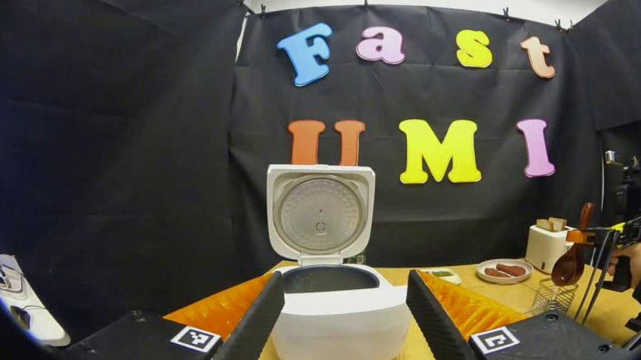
From this vantage point, how far off is the spot at pixel (362,137)? No need to be exact. 41 in
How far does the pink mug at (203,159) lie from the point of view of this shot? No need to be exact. No pink mug in view, so I can't say.
How far is the spot at pixel (552,247) away from the spot at pixel (433,252)? No need to be exact. 18 in
For the spot at pixel (478,12) and the rice cooker at (334,305), which is farther from the camera? the spot at pixel (478,12)
